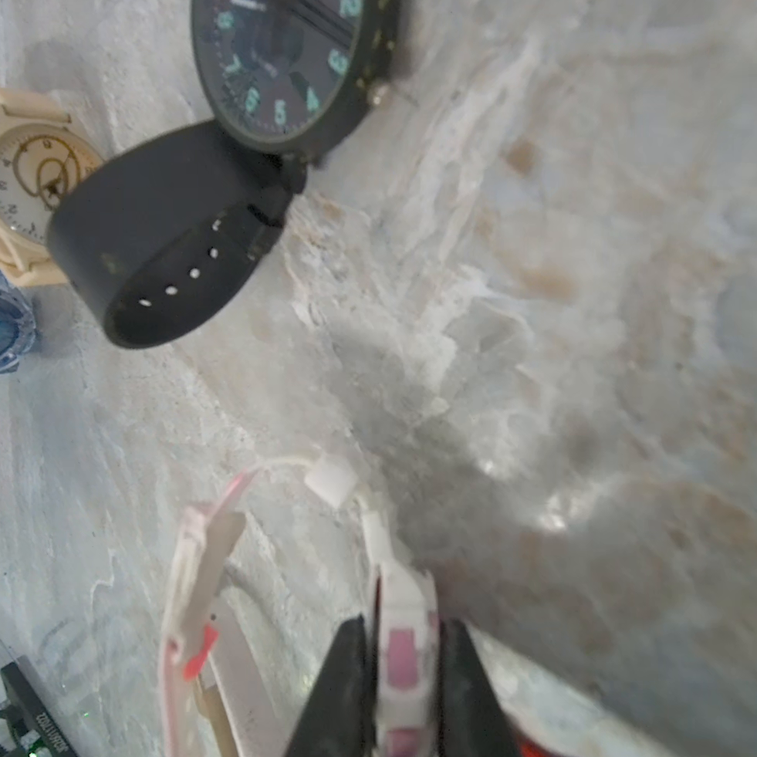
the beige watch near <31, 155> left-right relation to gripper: left
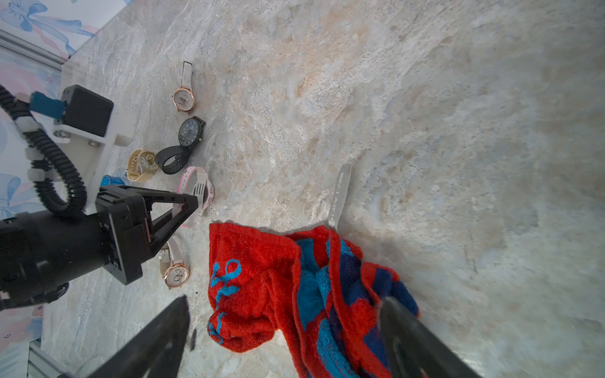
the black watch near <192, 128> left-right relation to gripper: left
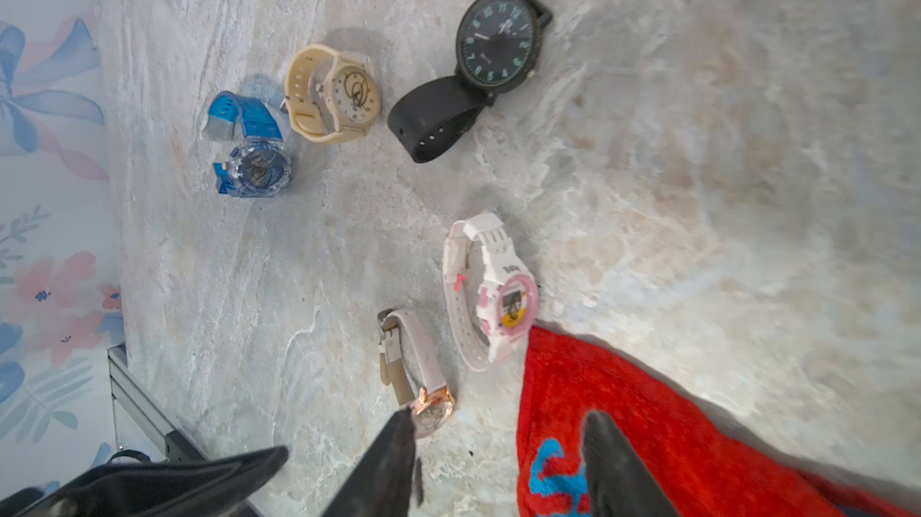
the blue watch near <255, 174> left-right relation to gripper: left
